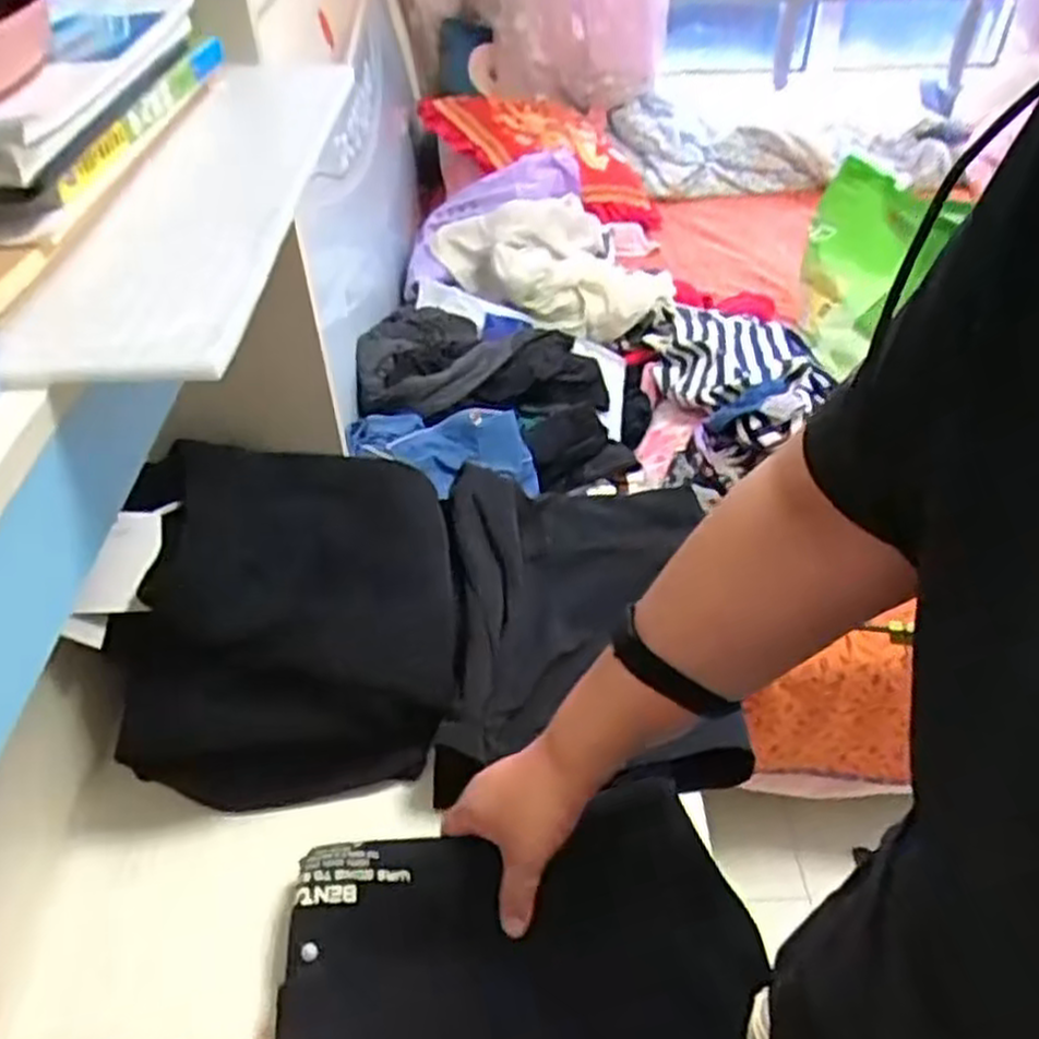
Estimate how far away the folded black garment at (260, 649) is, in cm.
75.0
